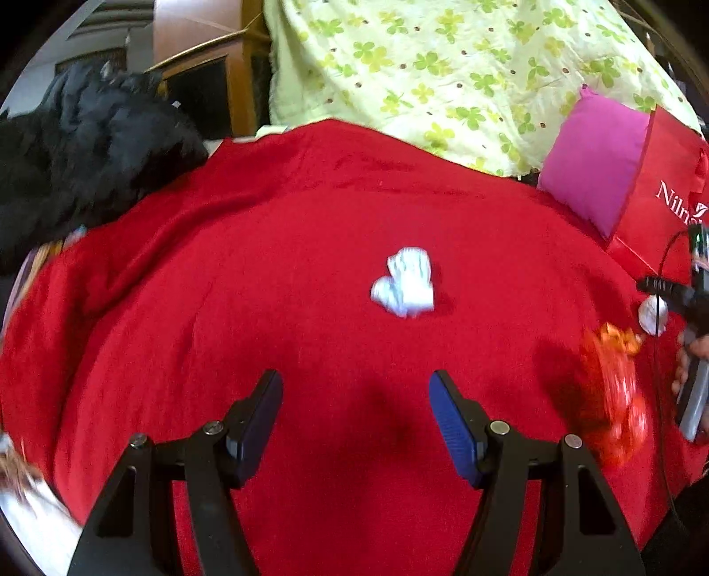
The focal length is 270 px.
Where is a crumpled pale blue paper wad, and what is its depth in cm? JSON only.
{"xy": [405, 283], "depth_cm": 24.2}
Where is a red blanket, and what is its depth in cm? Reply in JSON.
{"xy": [266, 288], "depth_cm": 26.3}
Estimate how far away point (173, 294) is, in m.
0.255
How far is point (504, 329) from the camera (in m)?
0.226
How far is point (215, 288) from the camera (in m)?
0.262
